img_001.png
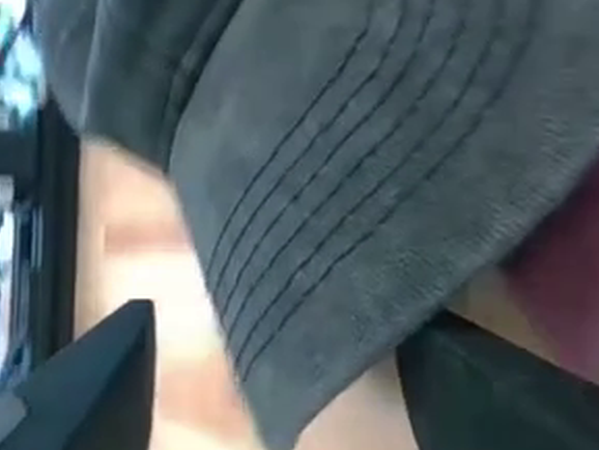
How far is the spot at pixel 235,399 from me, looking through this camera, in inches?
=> About 9.7 in
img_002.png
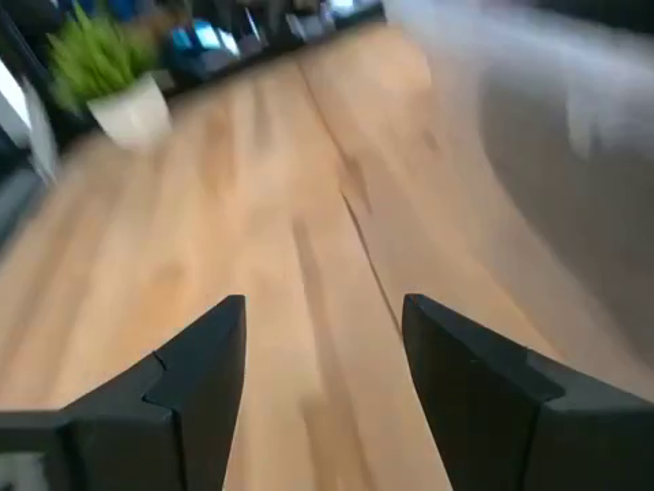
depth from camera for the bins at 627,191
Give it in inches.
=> About 10.8 in
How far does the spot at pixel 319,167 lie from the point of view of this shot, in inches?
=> About 15.6 in
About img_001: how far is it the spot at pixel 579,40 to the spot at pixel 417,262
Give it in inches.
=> About 1.6 in
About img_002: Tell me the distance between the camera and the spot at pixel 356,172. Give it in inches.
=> About 14.7 in
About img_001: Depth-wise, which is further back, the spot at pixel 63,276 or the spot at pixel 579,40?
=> The spot at pixel 63,276
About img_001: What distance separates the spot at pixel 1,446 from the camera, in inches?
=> About 2.3 in
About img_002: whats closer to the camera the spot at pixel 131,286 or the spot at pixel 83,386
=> The spot at pixel 83,386
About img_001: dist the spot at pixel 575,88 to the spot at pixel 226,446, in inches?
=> About 7.4 in
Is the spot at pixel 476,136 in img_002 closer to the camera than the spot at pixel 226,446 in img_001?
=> No
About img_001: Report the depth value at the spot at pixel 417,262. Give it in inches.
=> About 4.4 in
